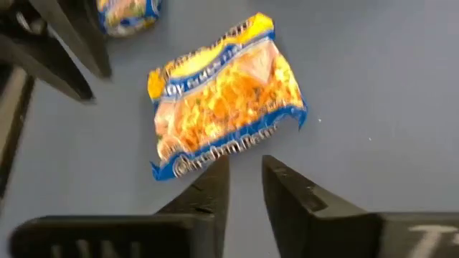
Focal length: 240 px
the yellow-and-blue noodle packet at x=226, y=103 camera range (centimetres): 15.6
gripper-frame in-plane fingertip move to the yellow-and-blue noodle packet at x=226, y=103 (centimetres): left by 1.1; up by 1.6
